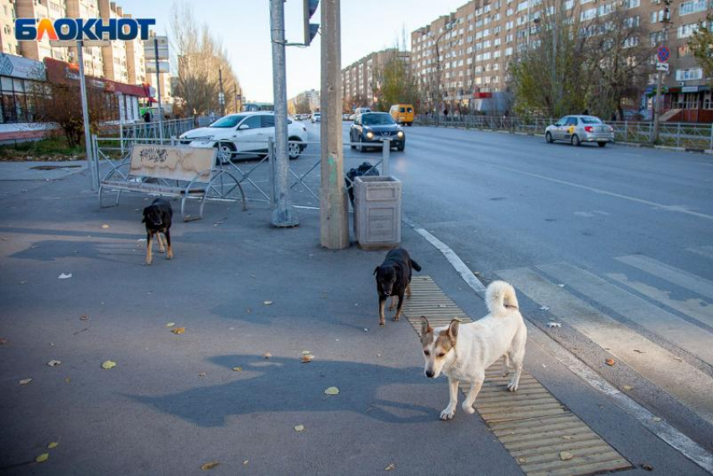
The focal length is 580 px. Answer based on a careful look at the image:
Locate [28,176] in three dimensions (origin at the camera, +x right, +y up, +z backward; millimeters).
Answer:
(-9934, 1870, -17500)

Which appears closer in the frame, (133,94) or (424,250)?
(424,250)

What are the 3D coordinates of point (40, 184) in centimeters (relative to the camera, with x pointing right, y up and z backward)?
(-852, 144, -1557)

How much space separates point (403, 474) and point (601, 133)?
28349mm

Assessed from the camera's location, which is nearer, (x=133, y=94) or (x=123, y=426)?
(x=123, y=426)

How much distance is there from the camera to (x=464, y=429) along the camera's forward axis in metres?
3.70

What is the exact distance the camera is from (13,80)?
3359 cm

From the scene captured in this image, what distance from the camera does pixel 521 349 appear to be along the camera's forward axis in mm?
4137

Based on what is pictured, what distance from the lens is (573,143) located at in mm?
29500

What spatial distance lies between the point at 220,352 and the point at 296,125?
1860cm

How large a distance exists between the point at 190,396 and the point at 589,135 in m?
27.9

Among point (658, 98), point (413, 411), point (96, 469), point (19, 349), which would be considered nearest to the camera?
point (96, 469)

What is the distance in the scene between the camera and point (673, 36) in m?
63.6

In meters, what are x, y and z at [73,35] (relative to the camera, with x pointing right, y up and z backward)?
(-6.53, 4.67, -13.31)

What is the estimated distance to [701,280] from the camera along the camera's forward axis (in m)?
6.74

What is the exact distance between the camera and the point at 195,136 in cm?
1997

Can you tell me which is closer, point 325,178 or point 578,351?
point 578,351

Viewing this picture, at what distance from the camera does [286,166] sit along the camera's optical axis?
9289mm

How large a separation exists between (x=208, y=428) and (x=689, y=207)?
10609 mm

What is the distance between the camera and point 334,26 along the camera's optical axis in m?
7.71

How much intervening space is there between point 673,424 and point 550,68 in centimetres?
4256

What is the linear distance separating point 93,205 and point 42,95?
16.6m

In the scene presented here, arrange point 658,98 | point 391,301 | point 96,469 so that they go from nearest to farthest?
1. point 96,469
2. point 391,301
3. point 658,98
